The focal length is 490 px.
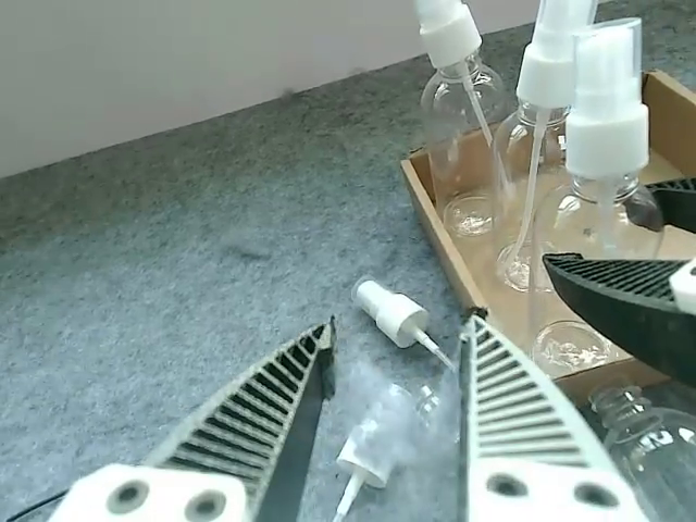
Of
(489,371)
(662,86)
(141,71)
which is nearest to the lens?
(489,371)

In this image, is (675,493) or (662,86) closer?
(675,493)

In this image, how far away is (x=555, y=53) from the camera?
0.168 m

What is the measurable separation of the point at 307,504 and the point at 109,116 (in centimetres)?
38.4

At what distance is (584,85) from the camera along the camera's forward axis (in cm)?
13.2

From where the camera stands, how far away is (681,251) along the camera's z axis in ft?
0.813

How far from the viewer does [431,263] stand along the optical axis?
11.13 inches

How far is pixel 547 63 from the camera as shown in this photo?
0.170 metres

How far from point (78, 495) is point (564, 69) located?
18.1 cm

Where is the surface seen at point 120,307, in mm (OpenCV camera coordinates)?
(-148, 30, 322)

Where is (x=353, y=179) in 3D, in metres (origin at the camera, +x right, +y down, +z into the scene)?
(0.005, -0.057, 0.347)

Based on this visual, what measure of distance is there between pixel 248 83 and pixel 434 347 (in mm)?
309

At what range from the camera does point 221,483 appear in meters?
0.076

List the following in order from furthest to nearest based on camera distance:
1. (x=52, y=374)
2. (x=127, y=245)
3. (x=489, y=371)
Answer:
(x=127, y=245) > (x=52, y=374) > (x=489, y=371)

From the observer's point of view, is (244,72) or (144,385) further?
(244,72)

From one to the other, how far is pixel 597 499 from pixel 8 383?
1.115 ft

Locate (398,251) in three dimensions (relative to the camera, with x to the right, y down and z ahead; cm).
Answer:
(3.1, -0.6, 29.4)

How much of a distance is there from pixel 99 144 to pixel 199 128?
0.333ft

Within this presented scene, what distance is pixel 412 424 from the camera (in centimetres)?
22.6

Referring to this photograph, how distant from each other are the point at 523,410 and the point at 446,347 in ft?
0.506

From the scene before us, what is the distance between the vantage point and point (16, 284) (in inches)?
14.31

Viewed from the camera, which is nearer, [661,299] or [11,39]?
[661,299]

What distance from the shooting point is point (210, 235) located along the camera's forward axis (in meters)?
0.346
